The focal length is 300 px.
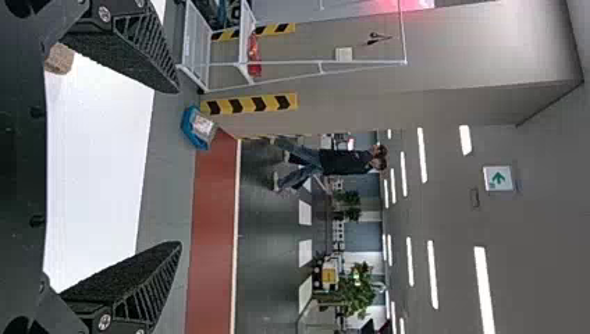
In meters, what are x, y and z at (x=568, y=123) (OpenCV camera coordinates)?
(1.904, -0.301, 2.122)

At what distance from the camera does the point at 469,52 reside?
2.127m

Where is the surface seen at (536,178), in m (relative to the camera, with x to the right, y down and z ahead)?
(1.991, 0.110, 2.516)

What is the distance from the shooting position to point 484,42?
212.0 cm

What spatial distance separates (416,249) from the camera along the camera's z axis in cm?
741.4

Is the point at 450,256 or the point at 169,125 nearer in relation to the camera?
the point at 169,125

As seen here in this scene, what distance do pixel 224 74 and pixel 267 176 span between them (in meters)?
2.196

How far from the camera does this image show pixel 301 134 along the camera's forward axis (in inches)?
118.31

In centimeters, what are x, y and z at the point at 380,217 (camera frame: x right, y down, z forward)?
(354.4, 228.1, 1321.7)

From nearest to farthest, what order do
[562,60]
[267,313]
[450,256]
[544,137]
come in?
[562,60] < [544,137] < [267,313] < [450,256]

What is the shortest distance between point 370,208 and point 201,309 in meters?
11.748

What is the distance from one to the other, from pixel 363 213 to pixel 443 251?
8121 millimetres

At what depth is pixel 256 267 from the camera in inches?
148.60

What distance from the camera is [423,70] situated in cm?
216.4

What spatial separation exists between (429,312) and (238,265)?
508.5 centimetres

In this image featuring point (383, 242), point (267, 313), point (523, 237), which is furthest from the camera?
point (383, 242)

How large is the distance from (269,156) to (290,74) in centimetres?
230.4

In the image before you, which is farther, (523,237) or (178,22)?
(523,237)

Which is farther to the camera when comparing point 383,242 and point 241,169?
point 383,242

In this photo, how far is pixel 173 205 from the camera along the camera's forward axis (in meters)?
2.044

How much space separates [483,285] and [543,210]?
159.3cm

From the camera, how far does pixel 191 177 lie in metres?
2.297

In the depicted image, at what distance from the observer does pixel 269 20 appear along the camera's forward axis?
249.8 centimetres
